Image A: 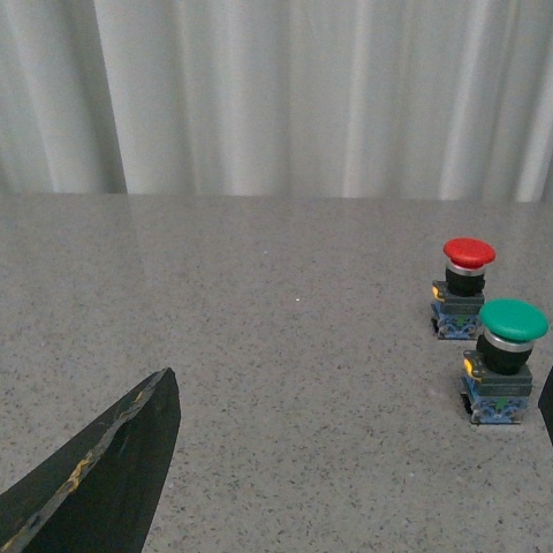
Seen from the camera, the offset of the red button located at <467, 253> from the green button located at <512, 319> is 0.0 inches left, 1.7 inches up and 3.0 inches forward.
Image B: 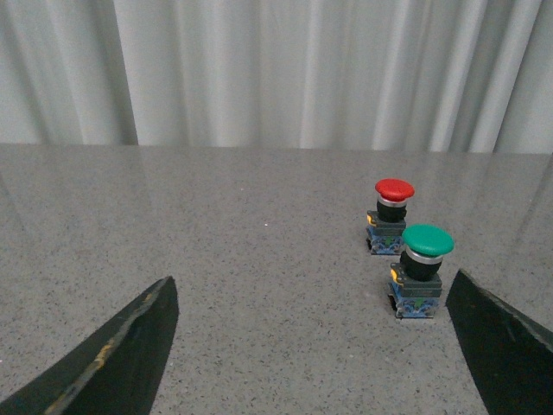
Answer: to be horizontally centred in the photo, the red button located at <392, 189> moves left.
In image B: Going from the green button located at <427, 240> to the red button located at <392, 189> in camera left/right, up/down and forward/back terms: 0.0 inches left, 1.7 inches up and 3.0 inches forward.
